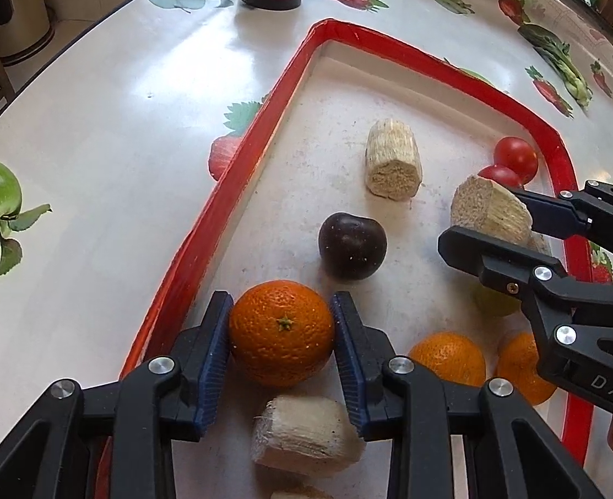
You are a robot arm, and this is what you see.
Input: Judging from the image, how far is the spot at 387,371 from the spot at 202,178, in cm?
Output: The distance from the spot at 387,371 to the spot at 202,178 is 11.9 centimetres.
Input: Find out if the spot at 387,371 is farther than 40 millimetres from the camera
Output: Yes
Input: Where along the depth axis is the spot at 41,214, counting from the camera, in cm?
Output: Relative to the camera, the spot at 41,214 sits at a depth of 12.2 centimetres.
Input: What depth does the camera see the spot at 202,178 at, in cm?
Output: From the viewpoint of this photo, the spot at 202,178 is 15.2 centimetres away.
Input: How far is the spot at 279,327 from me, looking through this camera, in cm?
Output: The camera sees the spot at 279,327 at a depth of 9.9 centimetres.
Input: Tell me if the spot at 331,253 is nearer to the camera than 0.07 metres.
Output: No
